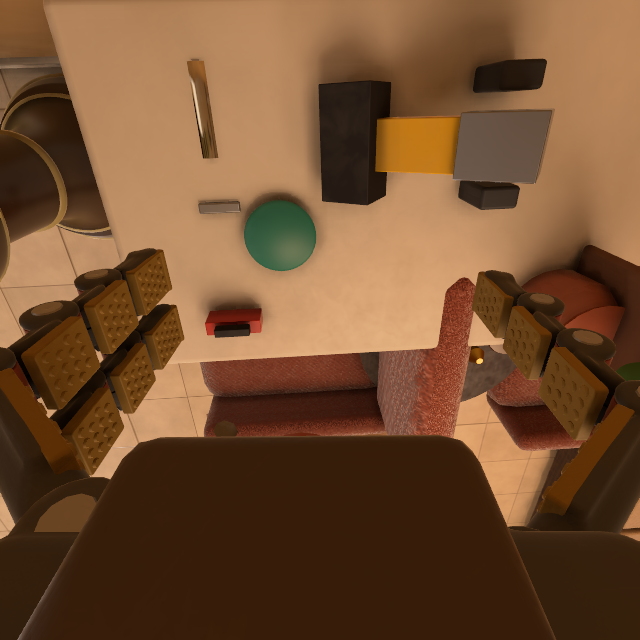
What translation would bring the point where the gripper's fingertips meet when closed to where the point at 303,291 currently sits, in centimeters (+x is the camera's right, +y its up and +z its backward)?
(-3.3, 4.3, -56.7)

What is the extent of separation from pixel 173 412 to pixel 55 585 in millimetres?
2250

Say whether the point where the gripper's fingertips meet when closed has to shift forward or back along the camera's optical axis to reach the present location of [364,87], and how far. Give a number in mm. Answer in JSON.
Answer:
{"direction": "forward", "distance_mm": 330}

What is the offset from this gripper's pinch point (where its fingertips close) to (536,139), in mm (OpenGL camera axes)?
(252, 199, -275)

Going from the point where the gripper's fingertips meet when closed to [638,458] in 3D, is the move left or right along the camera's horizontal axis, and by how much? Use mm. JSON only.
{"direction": "right", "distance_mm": 66}

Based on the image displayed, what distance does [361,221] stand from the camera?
676mm

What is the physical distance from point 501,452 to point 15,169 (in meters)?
2.665

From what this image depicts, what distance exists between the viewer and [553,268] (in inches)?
29.27

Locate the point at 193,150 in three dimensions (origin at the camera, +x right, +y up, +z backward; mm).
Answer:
(-202, 270, -604)

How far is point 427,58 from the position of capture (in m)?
0.563

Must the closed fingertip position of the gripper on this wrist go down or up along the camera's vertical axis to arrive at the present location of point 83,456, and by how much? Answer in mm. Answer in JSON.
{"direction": "down", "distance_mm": 51}

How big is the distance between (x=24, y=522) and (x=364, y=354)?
1.331 m

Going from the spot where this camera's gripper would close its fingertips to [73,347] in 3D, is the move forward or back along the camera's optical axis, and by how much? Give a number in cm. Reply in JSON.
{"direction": "back", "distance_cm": 6.4}

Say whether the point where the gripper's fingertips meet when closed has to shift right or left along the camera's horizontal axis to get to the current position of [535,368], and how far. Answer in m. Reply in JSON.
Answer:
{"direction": "right", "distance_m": 0.068}

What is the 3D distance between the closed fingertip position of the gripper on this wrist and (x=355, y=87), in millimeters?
451

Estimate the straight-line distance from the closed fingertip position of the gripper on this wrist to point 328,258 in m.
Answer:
0.547

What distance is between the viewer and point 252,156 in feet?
2.013

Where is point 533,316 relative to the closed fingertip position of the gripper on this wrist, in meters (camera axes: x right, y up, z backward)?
(0.070, -0.011, 0.042)

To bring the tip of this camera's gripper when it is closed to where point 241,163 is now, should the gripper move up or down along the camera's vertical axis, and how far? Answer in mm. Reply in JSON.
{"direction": "up", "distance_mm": 243}

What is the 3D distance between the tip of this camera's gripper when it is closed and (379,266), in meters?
0.569
